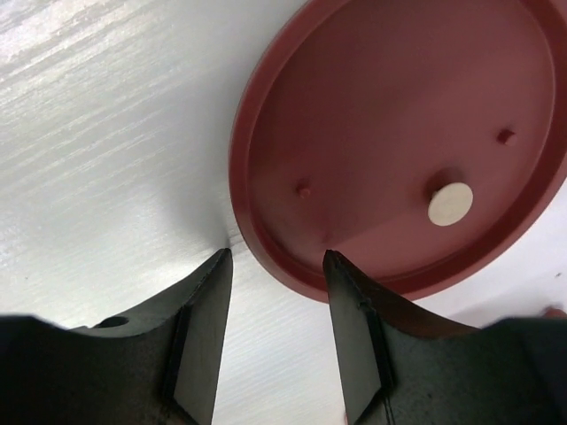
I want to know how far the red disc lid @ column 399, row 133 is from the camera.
around 13.8 cm
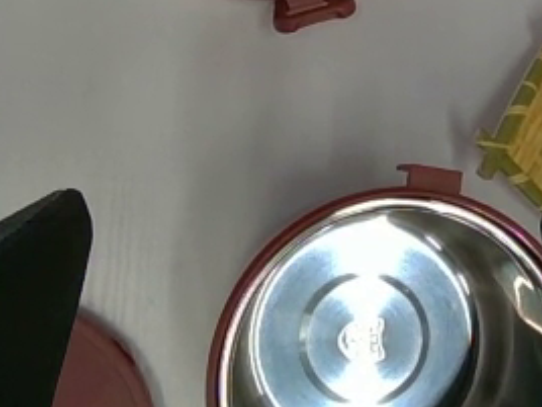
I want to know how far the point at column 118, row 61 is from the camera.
around 37.8 cm
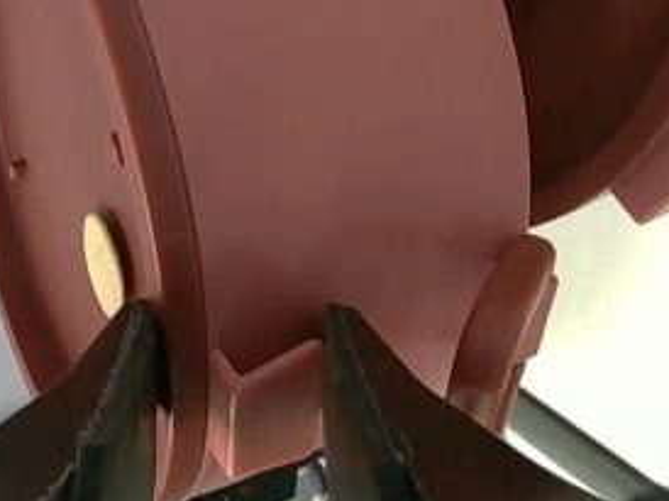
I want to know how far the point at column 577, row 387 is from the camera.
around 42.8 cm
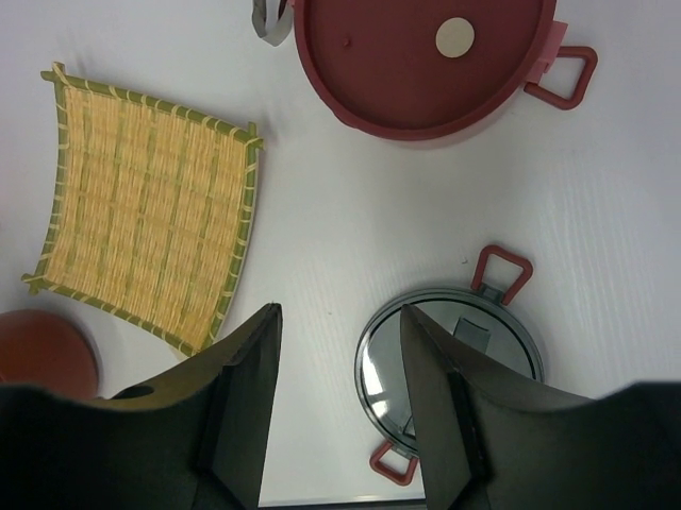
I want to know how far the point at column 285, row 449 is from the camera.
around 38.8 cm
